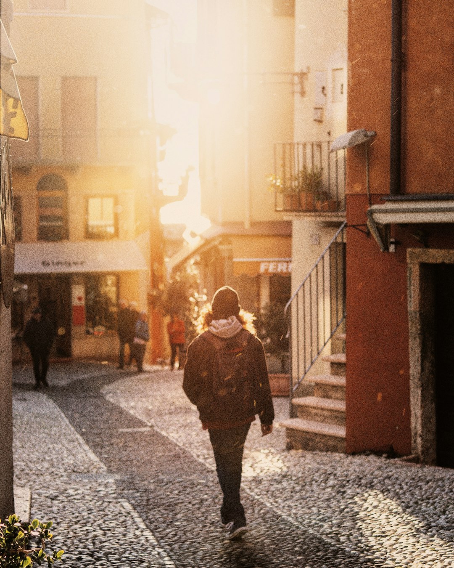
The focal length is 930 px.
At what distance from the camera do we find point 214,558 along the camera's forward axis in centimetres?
576

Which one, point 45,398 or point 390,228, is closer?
point 390,228

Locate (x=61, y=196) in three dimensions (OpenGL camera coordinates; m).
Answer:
(-4.79, 2.53, -26.89)

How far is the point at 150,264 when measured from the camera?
29.1m

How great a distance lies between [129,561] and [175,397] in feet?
33.7

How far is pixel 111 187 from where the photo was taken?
27.1 m

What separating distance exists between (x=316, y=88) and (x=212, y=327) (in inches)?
339

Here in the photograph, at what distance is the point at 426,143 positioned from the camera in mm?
8844

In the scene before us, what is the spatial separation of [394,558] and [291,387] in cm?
480

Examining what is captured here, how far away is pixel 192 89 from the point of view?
23781 mm

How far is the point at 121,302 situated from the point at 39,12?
31.5 feet

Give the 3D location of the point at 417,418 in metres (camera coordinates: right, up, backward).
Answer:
(1.82, -1.28, -8.86)

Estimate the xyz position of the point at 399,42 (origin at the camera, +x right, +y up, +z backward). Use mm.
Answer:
(1643, 2301, -8867)

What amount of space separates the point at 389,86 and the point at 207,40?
562 inches

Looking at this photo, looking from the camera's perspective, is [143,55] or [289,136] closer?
[289,136]

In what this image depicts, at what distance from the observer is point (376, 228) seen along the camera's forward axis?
350 inches

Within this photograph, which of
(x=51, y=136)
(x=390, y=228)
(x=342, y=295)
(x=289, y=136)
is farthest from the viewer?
(x=51, y=136)

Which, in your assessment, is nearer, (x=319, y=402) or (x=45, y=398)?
(x=319, y=402)

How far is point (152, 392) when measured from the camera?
16703mm

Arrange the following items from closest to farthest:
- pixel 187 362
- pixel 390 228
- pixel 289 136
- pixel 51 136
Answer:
1. pixel 187 362
2. pixel 390 228
3. pixel 289 136
4. pixel 51 136

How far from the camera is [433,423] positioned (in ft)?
29.2

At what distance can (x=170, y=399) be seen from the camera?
1566cm

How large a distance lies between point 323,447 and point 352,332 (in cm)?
130
